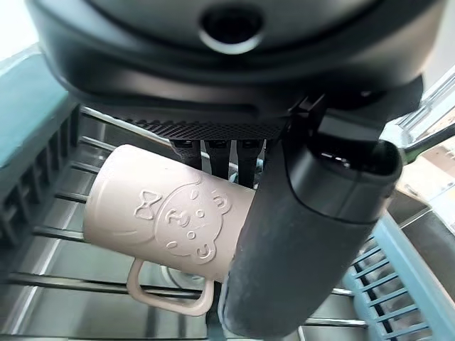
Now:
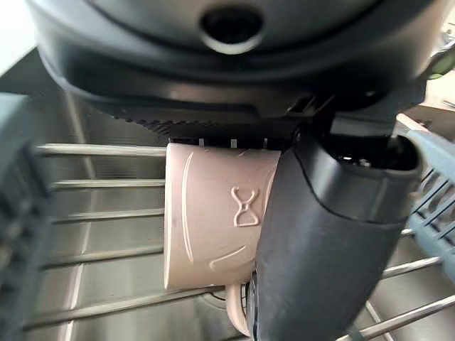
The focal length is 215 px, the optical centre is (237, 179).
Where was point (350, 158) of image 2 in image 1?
on the gripper
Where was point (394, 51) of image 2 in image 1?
on the gripper
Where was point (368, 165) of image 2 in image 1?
on the gripper
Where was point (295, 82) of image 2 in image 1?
on the gripper
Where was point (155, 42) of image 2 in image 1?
on the gripper
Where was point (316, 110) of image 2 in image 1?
on the gripper
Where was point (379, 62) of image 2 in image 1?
on the gripper
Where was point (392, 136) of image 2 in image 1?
on the gripper
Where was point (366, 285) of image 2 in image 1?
on the gripper
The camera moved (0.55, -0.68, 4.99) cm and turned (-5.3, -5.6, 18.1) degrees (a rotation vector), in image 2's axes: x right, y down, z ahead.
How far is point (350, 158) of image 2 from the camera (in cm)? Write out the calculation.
In image 1: it moves with the camera, so can't triangulate
Depth by eye ≈ 6.2 cm
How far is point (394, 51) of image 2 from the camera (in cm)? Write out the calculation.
In image 1: it moves with the camera, so can't triangulate
Depth by eye ≈ 4.5 cm
